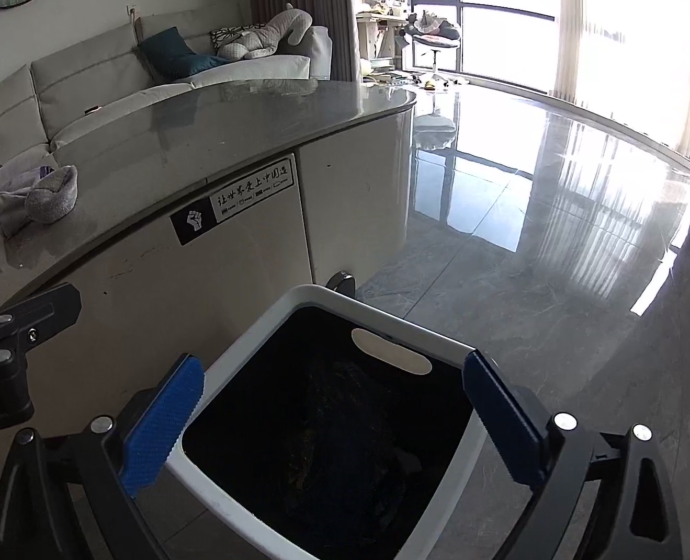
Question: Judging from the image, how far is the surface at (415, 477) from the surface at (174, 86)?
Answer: 66.7 in.

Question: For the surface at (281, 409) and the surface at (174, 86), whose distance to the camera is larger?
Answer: The surface at (174, 86).

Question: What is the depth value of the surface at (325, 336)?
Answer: 12.4 in.

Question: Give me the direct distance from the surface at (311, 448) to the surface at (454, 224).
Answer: 29.1 in.

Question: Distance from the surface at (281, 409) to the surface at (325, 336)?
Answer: 4.2 in.

